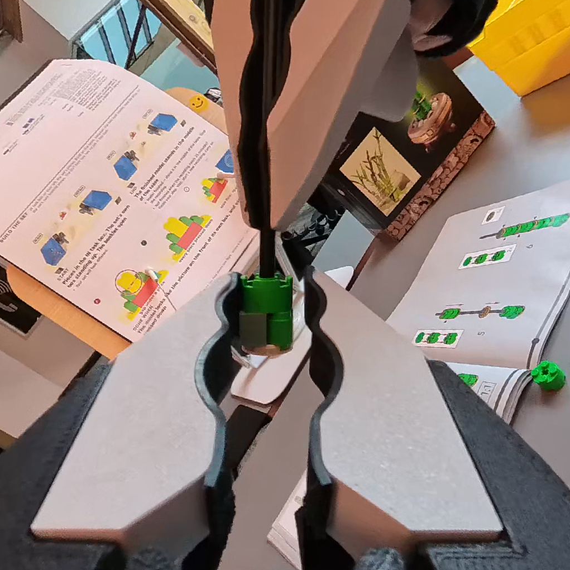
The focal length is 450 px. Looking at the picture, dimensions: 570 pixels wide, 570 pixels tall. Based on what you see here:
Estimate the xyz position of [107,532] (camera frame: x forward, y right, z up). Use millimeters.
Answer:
(61, -25, -35)

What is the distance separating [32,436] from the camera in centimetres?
7.6

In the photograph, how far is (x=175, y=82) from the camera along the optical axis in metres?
4.423

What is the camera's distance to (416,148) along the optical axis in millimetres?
559

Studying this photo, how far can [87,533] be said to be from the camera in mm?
61

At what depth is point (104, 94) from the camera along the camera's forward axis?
58.0 centimetres

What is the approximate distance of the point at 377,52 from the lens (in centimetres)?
11.7

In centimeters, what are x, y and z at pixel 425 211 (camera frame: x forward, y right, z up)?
(57.8, 17.6, 9.0)

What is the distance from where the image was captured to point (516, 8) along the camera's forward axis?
1.608 ft

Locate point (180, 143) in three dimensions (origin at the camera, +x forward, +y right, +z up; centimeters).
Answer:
(57.3, -13.1, 17.4)

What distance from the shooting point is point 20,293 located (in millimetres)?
494

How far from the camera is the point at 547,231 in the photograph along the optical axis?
1.249 ft

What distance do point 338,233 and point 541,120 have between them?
340 millimetres
